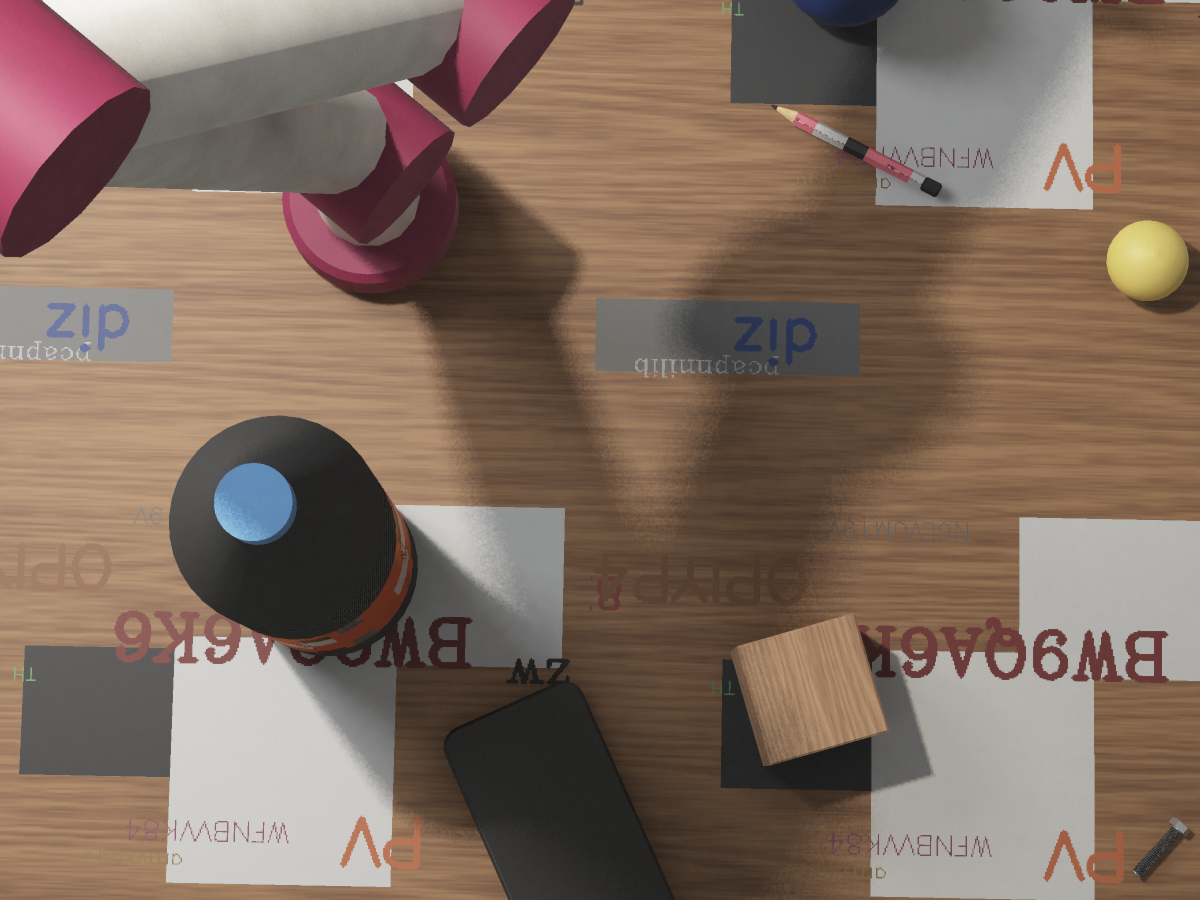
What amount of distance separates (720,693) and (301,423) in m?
0.317

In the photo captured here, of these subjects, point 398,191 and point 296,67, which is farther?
point 398,191

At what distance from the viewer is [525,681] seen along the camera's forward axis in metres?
1.351

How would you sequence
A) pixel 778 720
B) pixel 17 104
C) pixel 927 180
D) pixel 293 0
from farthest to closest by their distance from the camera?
pixel 927 180
pixel 778 720
pixel 293 0
pixel 17 104

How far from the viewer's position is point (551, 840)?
4.373 ft

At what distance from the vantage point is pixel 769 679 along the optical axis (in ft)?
4.244

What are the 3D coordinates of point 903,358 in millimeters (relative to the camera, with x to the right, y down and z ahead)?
(151, -46, 1371)

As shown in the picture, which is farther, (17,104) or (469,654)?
(469,654)

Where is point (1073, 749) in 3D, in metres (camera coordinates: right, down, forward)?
(0.232, 0.147, 1.348)

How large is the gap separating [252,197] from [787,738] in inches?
15.02

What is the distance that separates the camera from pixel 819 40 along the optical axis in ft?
4.563

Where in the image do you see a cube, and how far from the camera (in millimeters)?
[809, 690], 1293 millimeters

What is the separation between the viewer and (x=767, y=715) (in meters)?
1.291

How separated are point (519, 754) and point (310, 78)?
511mm

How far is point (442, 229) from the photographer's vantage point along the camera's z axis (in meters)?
1.343

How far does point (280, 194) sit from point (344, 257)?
6.3 cm

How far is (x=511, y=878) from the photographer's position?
1.331 m

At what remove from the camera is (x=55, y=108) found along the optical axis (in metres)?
0.782

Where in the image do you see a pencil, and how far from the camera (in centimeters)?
(861, 151), 137.7 centimeters
